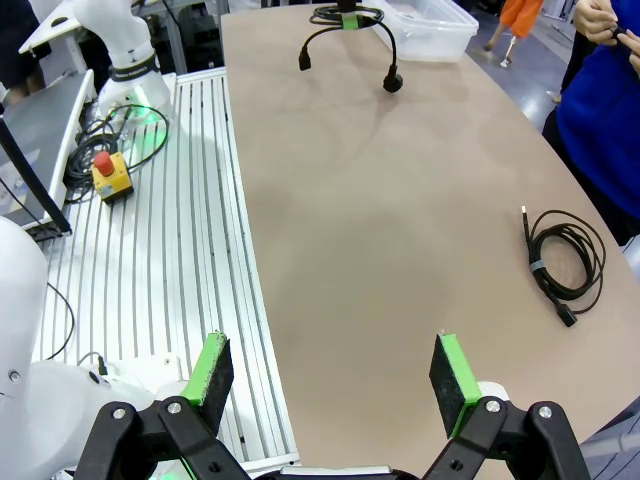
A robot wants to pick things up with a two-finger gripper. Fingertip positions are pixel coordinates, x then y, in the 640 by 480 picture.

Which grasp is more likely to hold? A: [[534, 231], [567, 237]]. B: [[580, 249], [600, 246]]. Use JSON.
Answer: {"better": "B", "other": "too_narrow"}

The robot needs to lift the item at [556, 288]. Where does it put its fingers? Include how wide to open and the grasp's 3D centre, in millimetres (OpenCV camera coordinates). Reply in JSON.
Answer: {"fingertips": [[569, 281], [577, 310]], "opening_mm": 45, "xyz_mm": [362, 69, 428]}

